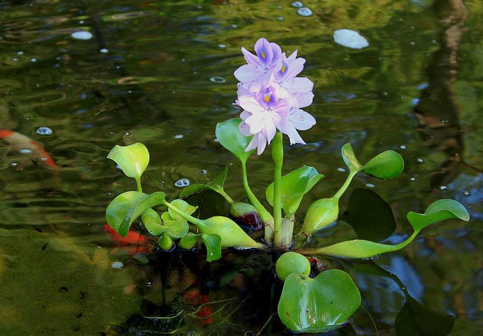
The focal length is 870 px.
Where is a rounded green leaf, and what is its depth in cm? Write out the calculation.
Location: (318, 301)
Edges: (278, 311), (359, 291)
Span in the image = √((359 - 278)² + (311 - 291)²) = 83 px
Actual span ≈ 8.7 cm
Distance = focal length × actual span / span in the image = 870 × 8.7 / 83 = 91.2 cm
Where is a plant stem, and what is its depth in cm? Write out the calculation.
Location: (277, 184)
Edges: (277, 244), (279, 132)
Span in the image = √((279 - 277)² + (244 - 132)²) = 112 px
Actual span ≈ 12.5 cm
Distance = focal length × actual span / span in the image = 870 × 12.5 / 112 = 97.1 cm
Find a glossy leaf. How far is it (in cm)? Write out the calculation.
Location: (415, 220)
Edges: (298, 252), (464, 206)
Span in the image = √((464 - 298)² + (252 - 206)²) = 172 px
Actual span ≈ 19.5 cm
Distance = focal length × actual span / span in the image = 870 × 19.5 / 172 = 98.6 cm
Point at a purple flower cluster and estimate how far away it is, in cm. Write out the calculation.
Location: (273, 95)
Edges: (262, 151), (266, 39)
Span in the image = √((266 - 262)² + (151 - 39)²) = 112 px
Actual span ≈ 11.5 cm
Distance = focal length × actual span / span in the image = 870 × 11.5 / 112 = 89.3 cm
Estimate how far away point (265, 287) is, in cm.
101.4
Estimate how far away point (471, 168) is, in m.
1.235
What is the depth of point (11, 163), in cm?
124.1
